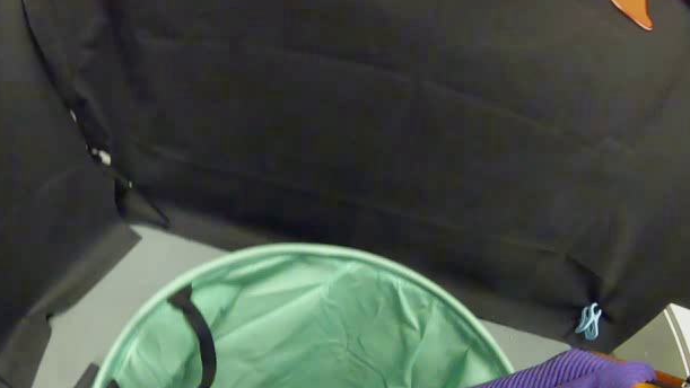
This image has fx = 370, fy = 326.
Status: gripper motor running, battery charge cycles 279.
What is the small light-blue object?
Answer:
It looks like a light-blue clip pinching the dark cloth.
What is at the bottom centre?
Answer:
A round green fabric hamper.
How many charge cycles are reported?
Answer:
The status reports 279 charge cycles.
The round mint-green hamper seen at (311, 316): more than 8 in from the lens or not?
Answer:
Yes.
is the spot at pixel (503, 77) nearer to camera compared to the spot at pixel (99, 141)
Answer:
Yes.
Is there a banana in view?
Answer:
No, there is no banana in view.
